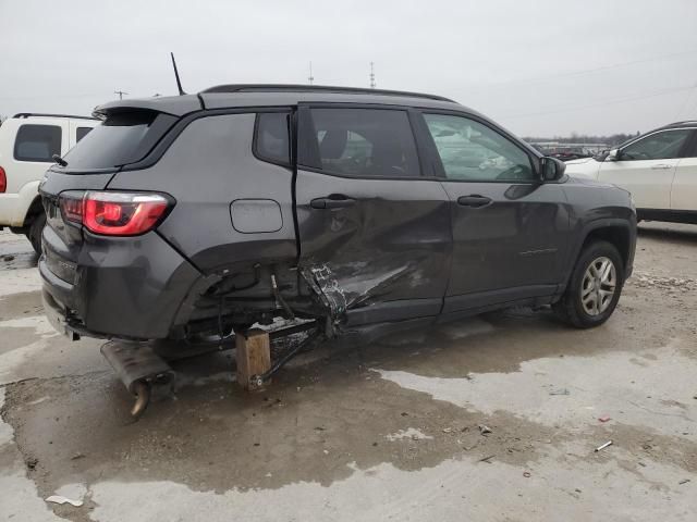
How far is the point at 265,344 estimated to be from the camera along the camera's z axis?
11.6 ft

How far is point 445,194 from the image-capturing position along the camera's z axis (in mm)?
3748

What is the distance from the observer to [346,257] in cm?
344

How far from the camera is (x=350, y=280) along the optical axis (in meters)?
3.49

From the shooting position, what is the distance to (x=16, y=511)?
2461mm

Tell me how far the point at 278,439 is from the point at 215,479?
1.44 feet

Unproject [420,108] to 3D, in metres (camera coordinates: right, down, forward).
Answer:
(0.51, -1.07, 3.88)

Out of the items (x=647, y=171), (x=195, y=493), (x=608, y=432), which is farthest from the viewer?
(x=647, y=171)

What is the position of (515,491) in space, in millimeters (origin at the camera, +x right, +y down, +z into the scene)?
(774, 1066, 2574)

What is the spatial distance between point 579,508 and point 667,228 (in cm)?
952

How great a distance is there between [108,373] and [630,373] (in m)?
3.66

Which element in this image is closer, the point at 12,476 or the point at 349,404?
the point at 12,476

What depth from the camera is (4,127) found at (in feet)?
23.8

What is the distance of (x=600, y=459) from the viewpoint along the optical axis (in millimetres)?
2832

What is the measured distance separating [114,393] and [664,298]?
5.29 metres

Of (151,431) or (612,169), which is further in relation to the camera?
(612,169)

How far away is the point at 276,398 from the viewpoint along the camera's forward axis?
352cm

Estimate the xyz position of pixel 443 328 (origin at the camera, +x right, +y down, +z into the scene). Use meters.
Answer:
(0.83, 0.59, 4.83)

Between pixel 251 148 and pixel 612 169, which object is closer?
pixel 251 148

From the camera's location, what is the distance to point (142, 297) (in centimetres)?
284

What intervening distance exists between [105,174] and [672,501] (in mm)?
3155

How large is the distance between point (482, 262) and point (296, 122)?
1647mm

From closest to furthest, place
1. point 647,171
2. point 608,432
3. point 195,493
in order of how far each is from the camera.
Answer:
1. point 195,493
2. point 608,432
3. point 647,171
